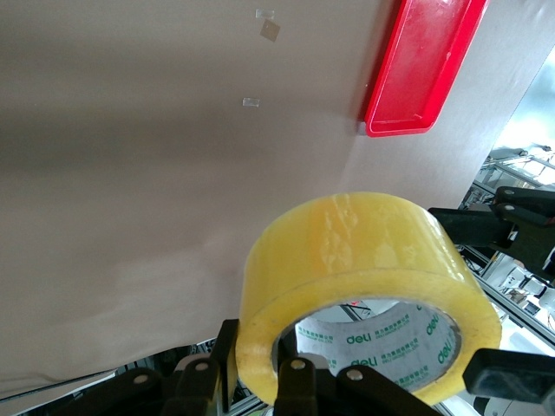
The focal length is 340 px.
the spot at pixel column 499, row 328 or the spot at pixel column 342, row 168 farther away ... The spot at pixel column 342, row 168
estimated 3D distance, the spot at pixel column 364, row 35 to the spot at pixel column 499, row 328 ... 63.1 cm
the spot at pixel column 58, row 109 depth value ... 41.8 cm
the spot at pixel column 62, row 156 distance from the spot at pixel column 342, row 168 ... 58.3 cm
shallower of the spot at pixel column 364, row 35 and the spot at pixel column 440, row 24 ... The spot at pixel column 364, row 35
